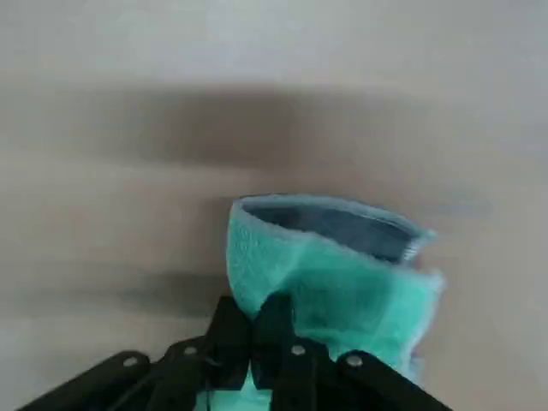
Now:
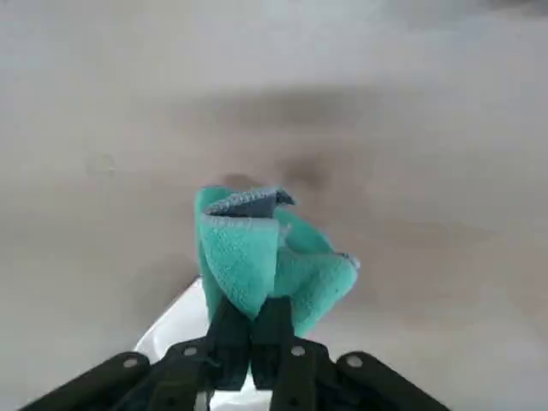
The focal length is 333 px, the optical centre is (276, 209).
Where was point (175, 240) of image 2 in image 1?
out of view
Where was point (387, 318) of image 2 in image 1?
hidden
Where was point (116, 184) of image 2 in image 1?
out of view
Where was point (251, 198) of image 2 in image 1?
moved
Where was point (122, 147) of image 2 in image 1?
out of view
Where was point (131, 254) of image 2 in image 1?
out of view
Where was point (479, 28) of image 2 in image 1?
out of view
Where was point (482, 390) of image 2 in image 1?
out of view
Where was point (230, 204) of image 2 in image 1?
moved
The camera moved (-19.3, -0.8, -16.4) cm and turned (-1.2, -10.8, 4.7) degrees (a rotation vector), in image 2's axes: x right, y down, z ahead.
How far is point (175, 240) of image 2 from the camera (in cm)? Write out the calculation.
Match in image 1: out of view, so can't triangulate
Estimated depth ≈ 36.3 cm
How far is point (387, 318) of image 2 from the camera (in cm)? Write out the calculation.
Match in image 1: hidden, so can't triangulate
Estimated depth ≈ 39.2 cm
